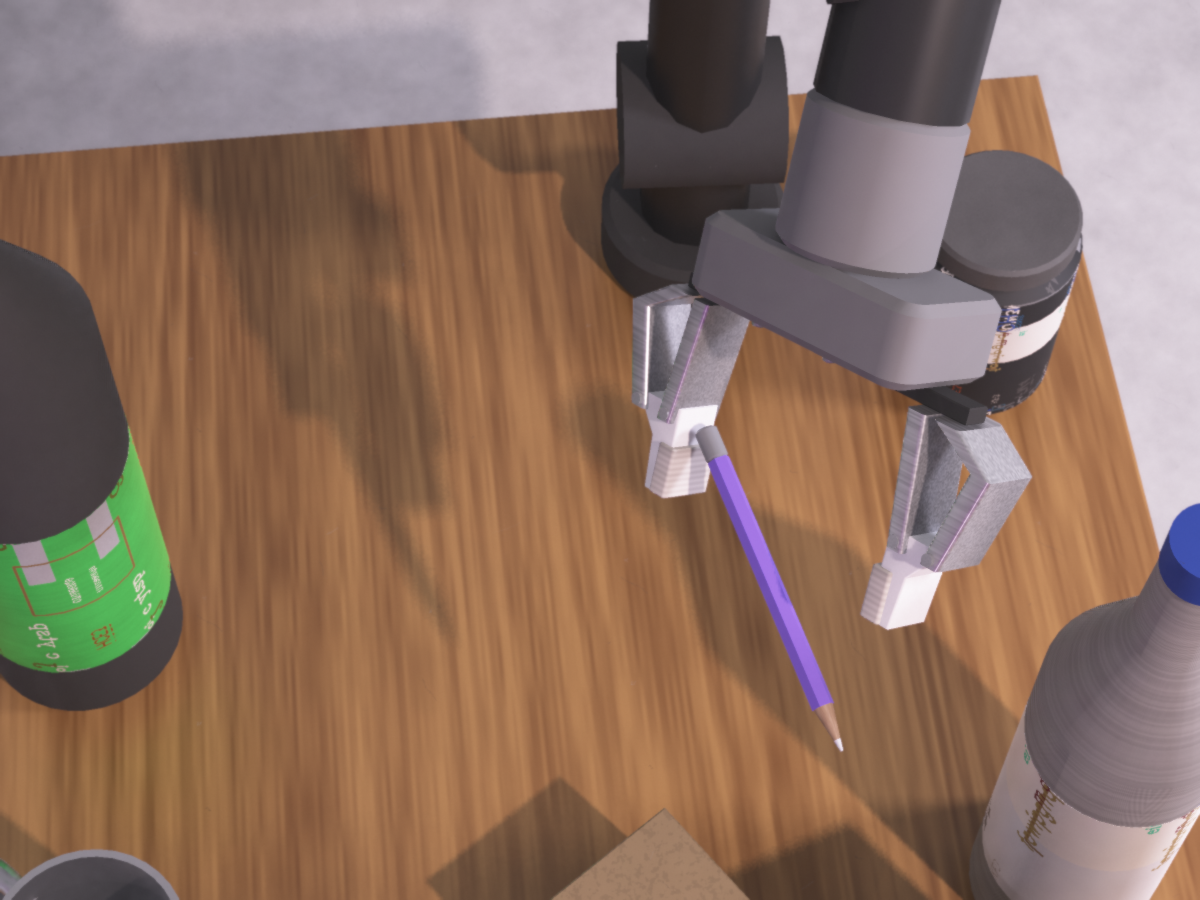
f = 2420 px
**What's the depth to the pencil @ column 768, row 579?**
33.7 inches

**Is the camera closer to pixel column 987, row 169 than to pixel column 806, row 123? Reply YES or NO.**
NO

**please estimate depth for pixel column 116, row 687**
42.1 inches

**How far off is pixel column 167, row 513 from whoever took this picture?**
44.6 inches

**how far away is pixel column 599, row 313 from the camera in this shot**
46.9 inches

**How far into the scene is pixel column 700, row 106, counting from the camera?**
42.4 inches

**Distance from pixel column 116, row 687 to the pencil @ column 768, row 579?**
13.9 inches

